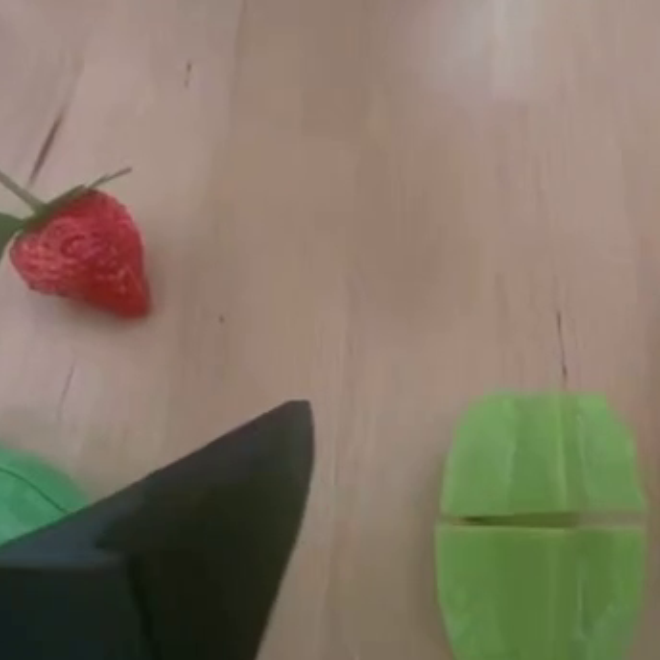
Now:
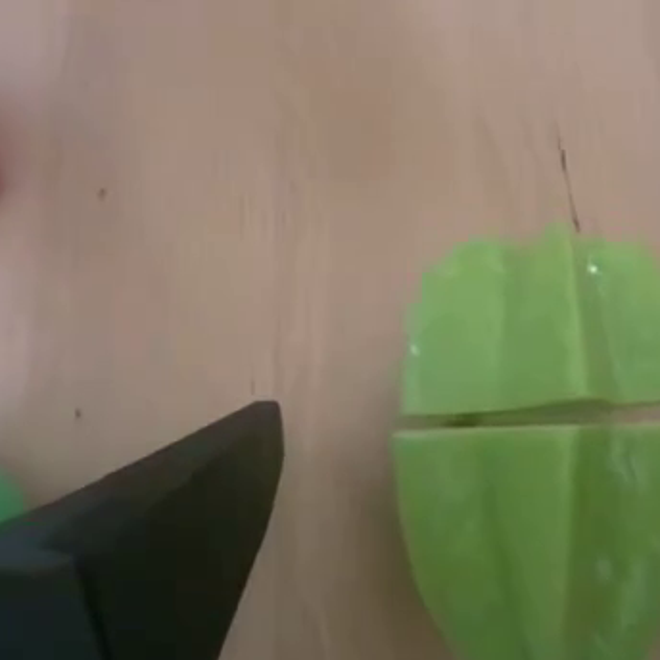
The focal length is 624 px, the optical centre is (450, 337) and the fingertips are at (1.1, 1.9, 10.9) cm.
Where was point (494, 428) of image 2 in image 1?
[506, 527]
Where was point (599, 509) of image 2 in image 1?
[576, 587]
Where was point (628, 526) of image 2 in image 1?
[595, 599]
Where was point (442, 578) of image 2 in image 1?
[463, 633]
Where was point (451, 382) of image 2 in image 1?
[476, 494]
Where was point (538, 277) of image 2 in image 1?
[538, 424]
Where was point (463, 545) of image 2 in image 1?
[480, 609]
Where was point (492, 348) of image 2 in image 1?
[504, 471]
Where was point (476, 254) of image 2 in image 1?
[496, 403]
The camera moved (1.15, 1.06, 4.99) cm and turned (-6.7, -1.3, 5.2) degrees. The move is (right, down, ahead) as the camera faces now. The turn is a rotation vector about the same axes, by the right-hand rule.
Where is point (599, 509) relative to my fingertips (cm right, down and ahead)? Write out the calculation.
Same point in image 1: (576, 587)
Lens distortion: small, but there's too little parallax to triangulate reliably
Depth ≈ 9.3 cm
Right of the camera = (x − centre x) × depth ÷ focal length = (599 − 450) × 9.3 ÷ 624 = 2.2 cm
Down from the camera = (y − centre y) × depth ÷ focal length = (509 − 337) × 9.3 ÷ 624 = 2.6 cm
Offset = (right, down, depth) − fingertips = (2.2, 2.6, 9.3) − (1.1, 1.9, 10.9) = (1.1, 0.7, -1.6) cm
Between the fingers? yes
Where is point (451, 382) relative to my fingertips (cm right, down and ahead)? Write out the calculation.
Same point in image 1: (476, 494)
Lens distortion: small
Corrected for the turn = (476, 494) rotated by (6.7, 1.3, -5.2) degrees = (500, 415)
Parallax in x = 500 − 451 = 49 px
Pixels from centre = 500 − 450 = 50 px
Depth = (focal length × move right − pixels from centre × move ahead) ÷ parallax = (624 × 1.15 − 50 × 4.99) ÷ 49 = (717.6 − 249.5) ÷ 49 = 468.1 ÷ 49 = 9.6 cm
Right of the camera = (x − centre x) × depth ÷ focal length = (451 − 450) × 9.6 ÷ 624 = 0.0 cm
Down from the camera = (y − centre y) × depth ÷ focal length = (382 − 337) × 9.6 ÷ 624 = 0.7 cm
Offset = (right, down, depth) − fingertips = (0.0, 0.7, 9.6) − (1.1, 1.9, 10.9) = (-1.1, -1.2, -1.3) cm
Between the fingers? maybe
